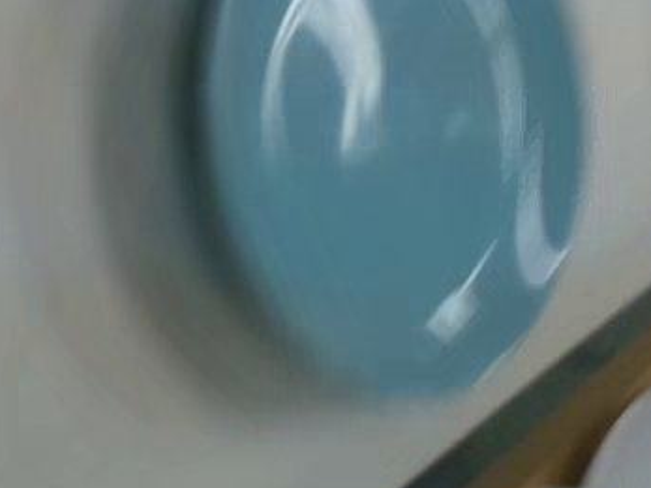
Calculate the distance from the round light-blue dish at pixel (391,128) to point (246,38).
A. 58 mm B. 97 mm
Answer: A
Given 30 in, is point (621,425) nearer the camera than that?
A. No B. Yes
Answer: B
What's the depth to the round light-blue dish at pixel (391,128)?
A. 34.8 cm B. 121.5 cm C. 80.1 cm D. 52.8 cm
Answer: A
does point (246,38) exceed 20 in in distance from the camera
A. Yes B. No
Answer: B
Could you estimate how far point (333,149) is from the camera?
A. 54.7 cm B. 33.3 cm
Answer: B
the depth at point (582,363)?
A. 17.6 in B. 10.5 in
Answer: A
